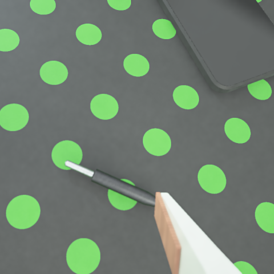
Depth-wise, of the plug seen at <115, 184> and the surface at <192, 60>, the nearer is the plug seen at <115, 184>.
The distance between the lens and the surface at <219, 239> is 18.1 centimetres.
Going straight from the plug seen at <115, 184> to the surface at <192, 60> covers 11.2 centimetres.
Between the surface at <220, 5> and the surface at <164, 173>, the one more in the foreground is the surface at <164, 173>.
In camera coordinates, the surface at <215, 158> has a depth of 20.0 centimetres.
